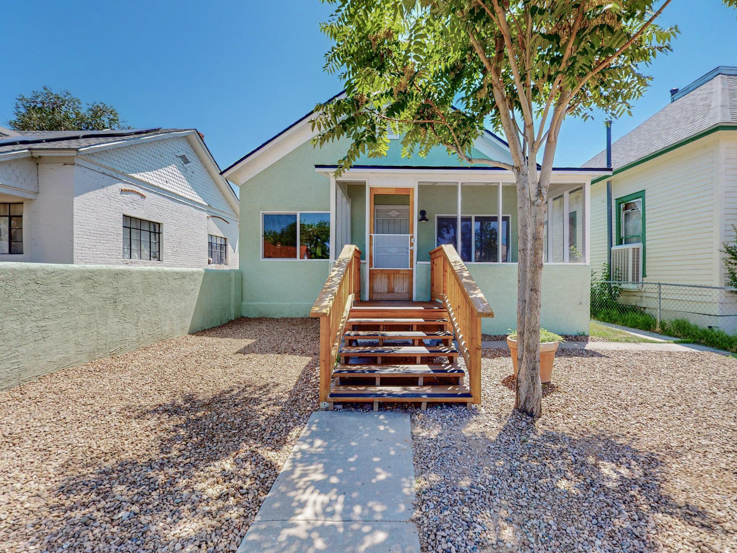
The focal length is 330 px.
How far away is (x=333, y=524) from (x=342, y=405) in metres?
1.75

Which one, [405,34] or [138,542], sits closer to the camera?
[138,542]

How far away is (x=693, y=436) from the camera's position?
2.90 m

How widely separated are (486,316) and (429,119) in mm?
2849

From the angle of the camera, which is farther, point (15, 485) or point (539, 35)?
point (539, 35)

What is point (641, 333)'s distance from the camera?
7.61 meters

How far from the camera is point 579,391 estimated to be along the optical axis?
13.2 feet

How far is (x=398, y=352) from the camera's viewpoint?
4.15 metres

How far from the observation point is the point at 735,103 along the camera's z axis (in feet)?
23.4

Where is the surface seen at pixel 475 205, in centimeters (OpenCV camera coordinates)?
(284, -188, 846)

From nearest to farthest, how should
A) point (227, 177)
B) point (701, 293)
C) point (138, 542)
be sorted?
1. point (138, 542)
2. point (701, 293)
3. point (227, 177)

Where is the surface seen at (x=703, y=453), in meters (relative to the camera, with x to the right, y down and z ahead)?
(2.86, 1.51, 2.62)

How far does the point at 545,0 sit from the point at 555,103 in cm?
97

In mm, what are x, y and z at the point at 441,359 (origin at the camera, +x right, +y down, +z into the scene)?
(1025, 1157, 4491)

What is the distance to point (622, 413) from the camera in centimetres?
341

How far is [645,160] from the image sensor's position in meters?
8.51

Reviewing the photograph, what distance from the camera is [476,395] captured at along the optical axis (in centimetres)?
358

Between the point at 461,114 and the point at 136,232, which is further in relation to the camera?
the point at 136,232

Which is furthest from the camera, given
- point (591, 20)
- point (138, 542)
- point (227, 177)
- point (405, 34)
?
point (227, 177)

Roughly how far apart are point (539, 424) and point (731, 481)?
4.42 feet

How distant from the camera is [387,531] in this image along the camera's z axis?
1.93 metres

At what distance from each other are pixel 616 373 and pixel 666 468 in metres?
2.65

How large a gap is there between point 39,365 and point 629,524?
634cm
